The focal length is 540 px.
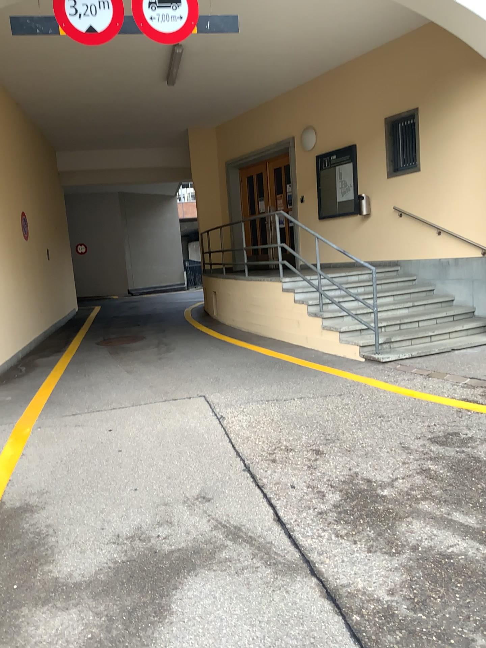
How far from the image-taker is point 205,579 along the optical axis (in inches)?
99.5

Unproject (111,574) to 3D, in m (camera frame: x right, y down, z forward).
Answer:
(-0.64, 1.26, 2.62)

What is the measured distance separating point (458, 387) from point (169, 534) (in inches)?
126

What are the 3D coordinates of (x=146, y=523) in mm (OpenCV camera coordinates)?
(-538, 1171, 3045)

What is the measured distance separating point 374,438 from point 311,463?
2.09 ft

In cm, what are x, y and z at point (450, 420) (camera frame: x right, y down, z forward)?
(166, 82, 428)

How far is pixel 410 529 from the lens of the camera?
2.80 m

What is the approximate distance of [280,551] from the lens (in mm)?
2689

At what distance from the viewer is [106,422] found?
4.72 meters

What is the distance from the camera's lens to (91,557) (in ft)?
9.12

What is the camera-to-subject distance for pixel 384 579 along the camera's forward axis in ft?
7.97

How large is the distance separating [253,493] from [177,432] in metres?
1.26

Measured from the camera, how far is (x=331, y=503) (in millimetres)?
3104

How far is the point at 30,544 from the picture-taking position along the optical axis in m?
2.94

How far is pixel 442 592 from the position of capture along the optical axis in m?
2.31
